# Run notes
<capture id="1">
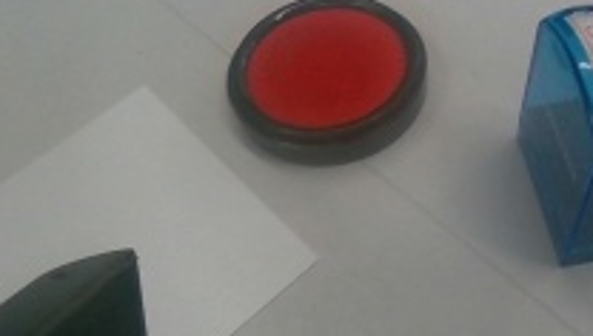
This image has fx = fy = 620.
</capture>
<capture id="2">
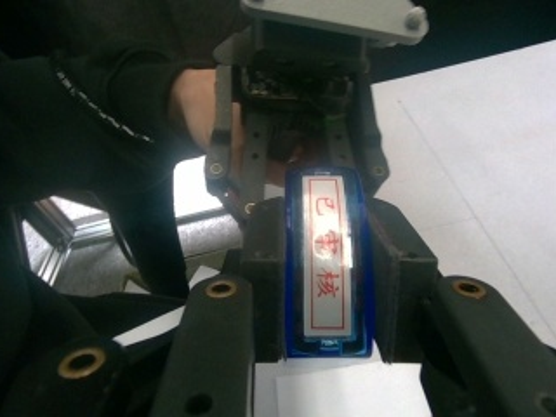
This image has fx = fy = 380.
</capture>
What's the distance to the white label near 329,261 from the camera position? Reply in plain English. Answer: The camera is 3.5 inches from the white label near 329,261.
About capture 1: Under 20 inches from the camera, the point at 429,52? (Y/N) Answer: Y
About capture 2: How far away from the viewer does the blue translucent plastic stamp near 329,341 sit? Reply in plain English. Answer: Its depth is about 3.3 inches.
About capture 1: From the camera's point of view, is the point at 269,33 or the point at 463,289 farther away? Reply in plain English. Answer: That would be the point at 269,33.
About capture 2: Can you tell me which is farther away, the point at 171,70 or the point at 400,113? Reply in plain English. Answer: The point at 400,113 is deeper.
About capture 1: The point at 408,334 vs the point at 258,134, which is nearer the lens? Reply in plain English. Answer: Pretty sure it's the point at 408,334.
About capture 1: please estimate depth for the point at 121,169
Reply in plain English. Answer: Around 9.0 inches.
